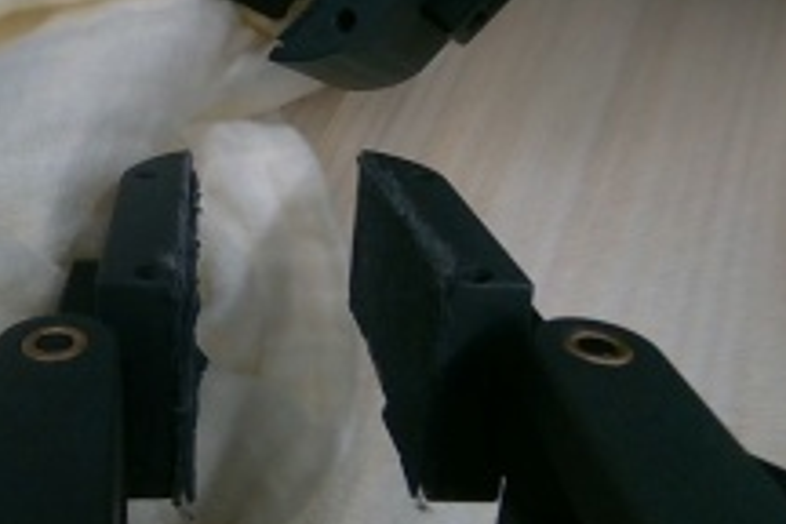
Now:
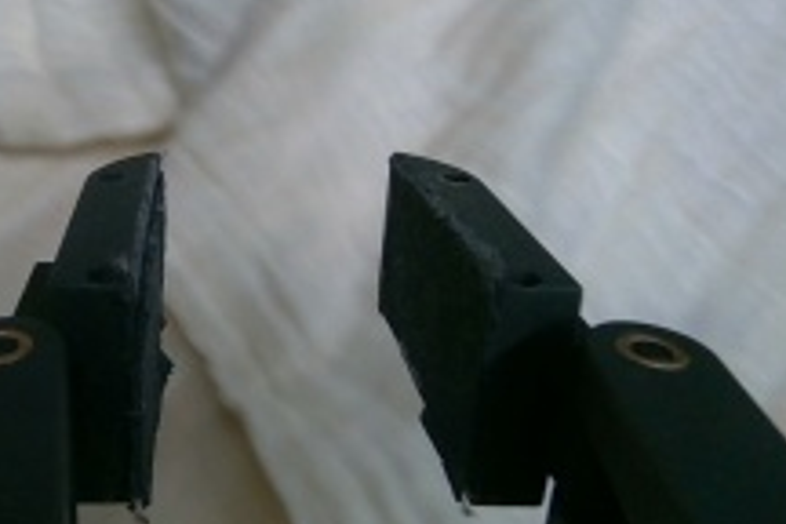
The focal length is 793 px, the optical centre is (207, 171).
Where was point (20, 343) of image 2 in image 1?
on the gripper
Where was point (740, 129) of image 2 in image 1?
hidden
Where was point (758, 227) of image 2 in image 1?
hidden
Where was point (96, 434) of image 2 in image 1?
on the gripper
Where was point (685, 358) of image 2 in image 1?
on the gripper
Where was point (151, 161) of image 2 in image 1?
on the gripper
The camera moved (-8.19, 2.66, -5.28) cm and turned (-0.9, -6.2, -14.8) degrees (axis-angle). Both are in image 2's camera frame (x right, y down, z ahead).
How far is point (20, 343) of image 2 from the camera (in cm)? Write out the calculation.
Same point in image 1: it moves with the camera, so can't triangulate
Depth ≈ 7.0 cm
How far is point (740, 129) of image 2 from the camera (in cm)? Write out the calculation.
Same point in image 1: hidden, so can't triangulate
Depth ≈ 18.1 cm
